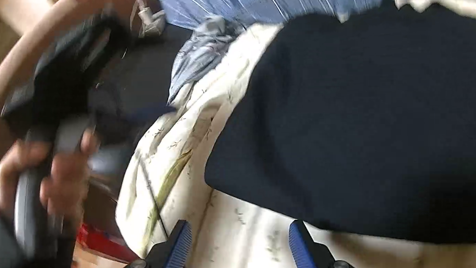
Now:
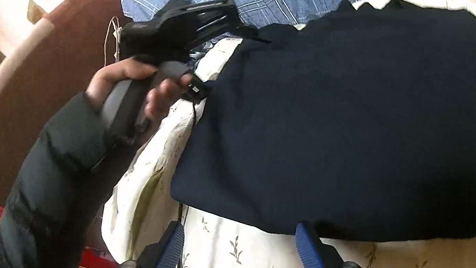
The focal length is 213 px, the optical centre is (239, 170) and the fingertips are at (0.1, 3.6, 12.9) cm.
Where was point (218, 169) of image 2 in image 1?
[262, 154]
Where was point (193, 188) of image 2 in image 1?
[231, 173]
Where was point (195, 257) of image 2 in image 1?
[225, 251]
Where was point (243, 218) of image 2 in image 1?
[289, 211]
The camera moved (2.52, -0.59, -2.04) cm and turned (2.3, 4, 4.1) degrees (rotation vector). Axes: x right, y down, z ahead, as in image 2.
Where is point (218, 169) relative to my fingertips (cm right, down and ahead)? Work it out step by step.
Same point in image 1: (262, 154)
Lens distortion: small
With the camera's turn undone = (262, 154) rotated by (-2.3, -4, -4.1) degrees = (246, 162)
Shift in x = 246 - 218 = 28 px
Pixels from centre = 246 - 239 = 7 px
Depth = (focal length * move right - pixels from centre * move ahead) / shift = (213 * 2.52 - 7 * (-2.04)) / 28 = (536.76 - (-14.28)) / 28 = 551.04 / 28 = 19.7 cm
Right of the camera = (x - centre x) * depth / focal length = (218 - 239) * 19.7 / 213 = -1.9 cm
Down from the camera = (y - centre y) * depth / focal length = (169 - 170) * 19.7 / 213 = -0.1 cm
Offset = (right, down, depth) - fingertips = (-1.9, -0.1, 19.7) - (0.1, 3.6, 12.9) = (-2.0, -3.7, 6.8) cm
Is that point where the fingertips would close? no
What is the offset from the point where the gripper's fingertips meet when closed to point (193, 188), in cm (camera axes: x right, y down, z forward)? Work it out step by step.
Same point in image 1: (231, 173)
Lens distortion: small
With the camera's turn undone = (231, 173) rotated by (-2.3, -4, -4.1) degrees = (217, 183)
Shift in x = 217 - 193 = 24 px
Pixels from centre = 217 - 239 = -22 px
Depth = (focal length * move right - pixels from centre * move ahead) / shift = (213 * 2.52 - (-22) * (-2.04)) / 24 = (536.76 - 44.88) / 24 = 491.88 / 24 = 20.5 cm
Right of the camera = (x - centre x) * depth / focal length = (193 - 239) * 20.5 / 213 = -4.4 cm
Down from the camera = (y - centre y) * depth / focal length = (188 - 170) * 20.5 / 213 = 1.7 cm
Offset = (right, down, depth) - fingertips = (-4.4, 1.7, 20.5) - (0.1, 3.6, 12.9) = (-4.5, -1.9, 7.6) cm
Is that point where the fingertips would close? no
